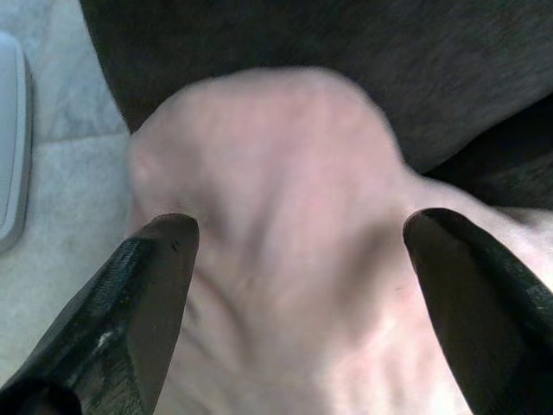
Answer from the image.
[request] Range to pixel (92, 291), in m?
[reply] 0.062 m
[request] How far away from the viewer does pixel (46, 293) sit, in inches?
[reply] 12.5 in
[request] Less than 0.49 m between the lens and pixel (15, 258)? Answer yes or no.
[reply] yes
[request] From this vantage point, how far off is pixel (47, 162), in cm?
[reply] 34.9 cm
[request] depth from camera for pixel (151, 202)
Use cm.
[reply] 11.9 cm
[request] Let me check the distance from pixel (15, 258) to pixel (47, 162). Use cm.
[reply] 9.7 cm
